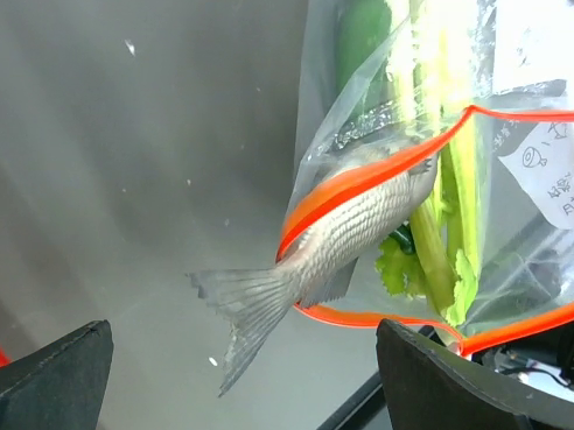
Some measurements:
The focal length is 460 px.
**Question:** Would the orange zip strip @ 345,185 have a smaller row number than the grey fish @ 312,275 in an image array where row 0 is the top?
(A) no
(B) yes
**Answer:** (B) yes

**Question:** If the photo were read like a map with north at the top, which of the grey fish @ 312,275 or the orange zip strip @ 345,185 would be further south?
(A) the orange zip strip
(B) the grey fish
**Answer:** (B) the grey fish

